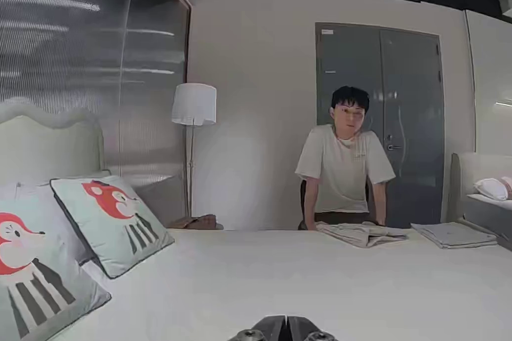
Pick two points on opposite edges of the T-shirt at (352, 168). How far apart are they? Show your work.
Physical span ≈ 52.3 cm
Edge pixels: (296, 168), (392, 168)
Span in pixels = 392 - 296 = 96 px
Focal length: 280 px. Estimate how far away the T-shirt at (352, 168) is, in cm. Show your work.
Distance = focal length * physical span / span in pixels = 280 * 52.3 / 96 = 152.5 cm
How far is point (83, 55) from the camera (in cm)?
112.0
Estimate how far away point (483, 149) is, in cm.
278.2
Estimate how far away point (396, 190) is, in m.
2.892
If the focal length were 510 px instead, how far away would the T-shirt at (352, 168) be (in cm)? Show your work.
Distance = focal length * physical span / span in pixels = 510 * 52.3 / 96 = 277.8 cm
